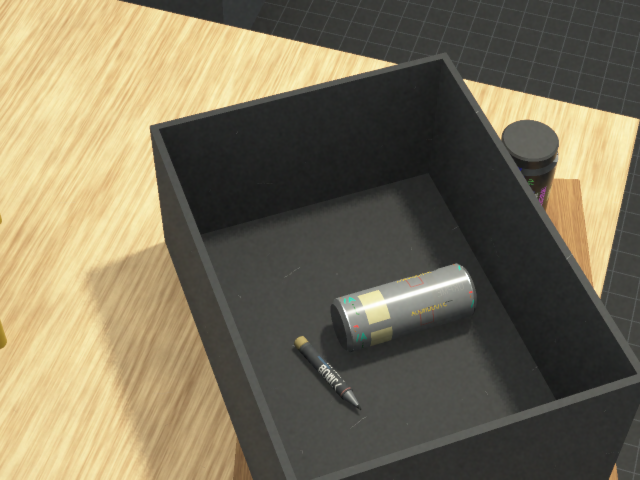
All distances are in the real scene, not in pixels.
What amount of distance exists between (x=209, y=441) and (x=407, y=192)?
14.09 inches

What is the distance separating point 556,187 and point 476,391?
0.280 meters

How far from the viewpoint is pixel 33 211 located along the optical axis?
4.293 feet

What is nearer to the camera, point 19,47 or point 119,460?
point 119,460

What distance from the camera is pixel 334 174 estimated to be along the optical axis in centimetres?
129.0

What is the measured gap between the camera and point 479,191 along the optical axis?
1214 mm

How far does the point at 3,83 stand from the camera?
142.8 cm

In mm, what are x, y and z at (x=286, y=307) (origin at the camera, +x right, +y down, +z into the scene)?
(-33, 67, 1230)

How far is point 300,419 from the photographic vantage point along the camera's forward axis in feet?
3.776

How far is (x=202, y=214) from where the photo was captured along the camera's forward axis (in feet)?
4.147

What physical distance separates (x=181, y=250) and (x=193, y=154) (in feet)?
0.311

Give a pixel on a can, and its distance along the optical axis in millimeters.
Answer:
[403, 307], 1172 millimeters

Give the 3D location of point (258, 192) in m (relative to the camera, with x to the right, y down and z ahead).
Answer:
(-0.063, -0.048, 1.269)

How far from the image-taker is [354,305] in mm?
1168

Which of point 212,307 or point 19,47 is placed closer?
point 212,307

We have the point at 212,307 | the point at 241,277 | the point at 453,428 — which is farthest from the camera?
the point at 241,277

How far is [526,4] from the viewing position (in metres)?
2.630

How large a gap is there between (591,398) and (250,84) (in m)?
0.621
